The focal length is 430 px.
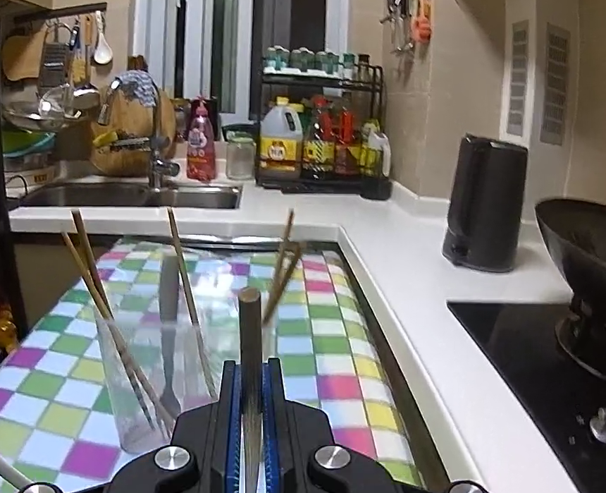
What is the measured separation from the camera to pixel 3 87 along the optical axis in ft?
4.181

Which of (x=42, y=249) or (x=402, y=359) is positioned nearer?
(x=402, y=359)

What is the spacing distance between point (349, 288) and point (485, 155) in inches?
13.86

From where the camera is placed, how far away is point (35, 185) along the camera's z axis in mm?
1240

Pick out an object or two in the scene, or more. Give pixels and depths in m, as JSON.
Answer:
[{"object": "fork", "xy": [168, 365], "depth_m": 0.332}]

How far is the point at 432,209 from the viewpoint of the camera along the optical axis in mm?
1102

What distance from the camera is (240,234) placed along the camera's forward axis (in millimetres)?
960

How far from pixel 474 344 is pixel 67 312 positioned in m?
0.586

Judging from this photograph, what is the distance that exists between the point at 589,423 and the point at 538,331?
0.207 meters

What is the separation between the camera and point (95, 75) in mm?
1320

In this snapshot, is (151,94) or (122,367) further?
(151,94)

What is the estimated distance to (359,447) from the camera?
398 millimetres

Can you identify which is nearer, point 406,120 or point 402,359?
point 402,359

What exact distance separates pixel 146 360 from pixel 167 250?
57.1 cm

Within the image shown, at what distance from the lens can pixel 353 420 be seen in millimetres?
441

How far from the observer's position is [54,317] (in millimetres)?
573

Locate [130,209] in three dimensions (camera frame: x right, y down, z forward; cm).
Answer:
(-42.3, -9.6, 100.8)

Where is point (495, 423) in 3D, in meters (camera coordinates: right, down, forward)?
(0.194, 0.169, 0.371)
